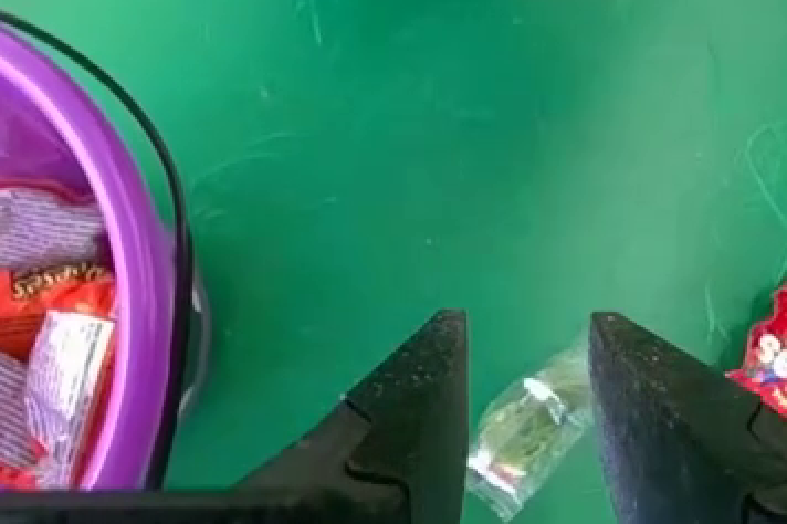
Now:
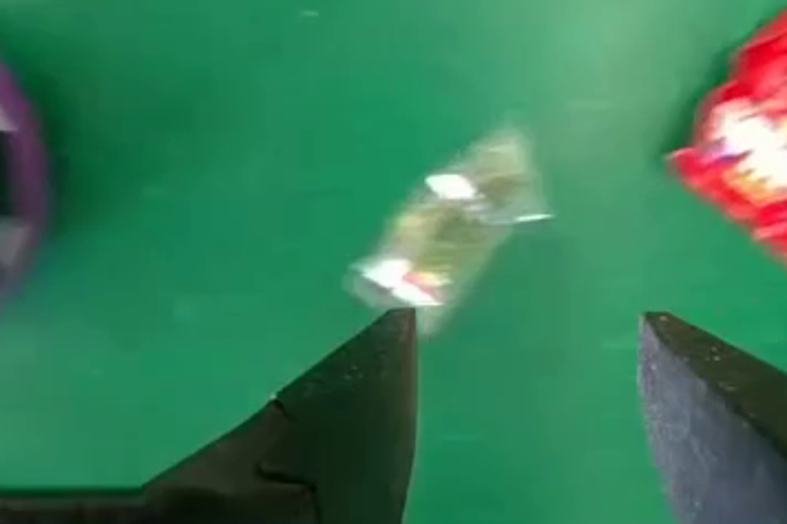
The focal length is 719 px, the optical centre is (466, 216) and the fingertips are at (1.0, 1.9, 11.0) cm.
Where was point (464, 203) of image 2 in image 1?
[542, 404]
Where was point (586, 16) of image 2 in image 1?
[651, 258]
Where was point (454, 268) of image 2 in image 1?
[530, 461]
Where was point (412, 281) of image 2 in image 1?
[494, 470]
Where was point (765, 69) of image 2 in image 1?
out of view
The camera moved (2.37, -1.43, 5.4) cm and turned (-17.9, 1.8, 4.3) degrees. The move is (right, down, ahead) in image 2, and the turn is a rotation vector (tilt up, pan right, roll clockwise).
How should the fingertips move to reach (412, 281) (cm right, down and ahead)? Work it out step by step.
Same point in image 1: (494, 470)
Lens distortion: small
Without the rotation = (494, 470) rotated by (17.9, -1.8, -4.3) degrees = (480, 234)
Parallax in x = 480 − 412 = 68 px
Pixels from centre = 480 − 466 = 14 px
Depth = (focal length × move right − pixels from centre × move ahead) / parallax = (719 × 2.37 − 14 × 5.4) / 68 = (1704.03 − 75.6) / 68 = 1628.43 / 68 = 23.9 cm
Right of the camera = (x − centre x) × depth / focal length = (412 − 466) × 23.9 / 719 = -1.8 cm
Down from the camera = (y − centre y) × depth / focal length = (281 − 216) × 23.9 / 719 = 2.2 cm
Offset = (right, down, depth) − fingertips = (-1.8, 2.2, 23.9) − (1.0, 1.9, 11.0) = (-2.8, 0.3, 12.9) cm
Between the fingers? no
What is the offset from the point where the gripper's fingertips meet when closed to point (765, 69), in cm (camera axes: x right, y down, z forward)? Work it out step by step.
Same point in image 1: out of view, so can't triangulate
Estimated depth ≈ 23.3 cm
Right of the camera = (x − centre x) × depth / focal length = (765 − 466) × 23.3 / 719 = 9.7 cm
Down from the camera = (y − centre y) × depth / focal length = (69 − 216) × 23.3 / 719 = -4.8 cm
Offset = (right, down, depth) − fingertips = (9.7, -4.8, 23.3) − (1.0, 1.9, 11.0) = (8.7, -6.7, 12.3) cm
Between the fingers? no
